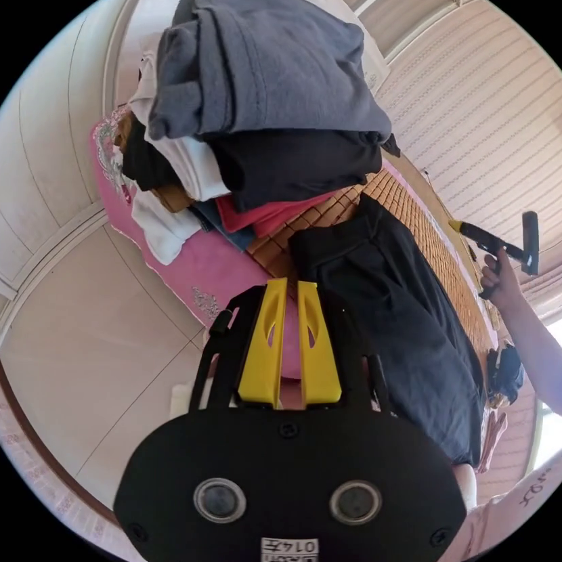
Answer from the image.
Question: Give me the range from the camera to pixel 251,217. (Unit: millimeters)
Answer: 196

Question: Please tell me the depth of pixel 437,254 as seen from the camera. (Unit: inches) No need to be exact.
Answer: 28

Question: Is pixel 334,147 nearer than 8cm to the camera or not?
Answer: No

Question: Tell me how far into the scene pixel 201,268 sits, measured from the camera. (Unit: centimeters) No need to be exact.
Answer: 29

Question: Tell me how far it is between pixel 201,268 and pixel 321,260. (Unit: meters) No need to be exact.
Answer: 0.19

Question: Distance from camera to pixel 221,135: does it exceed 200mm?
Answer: No

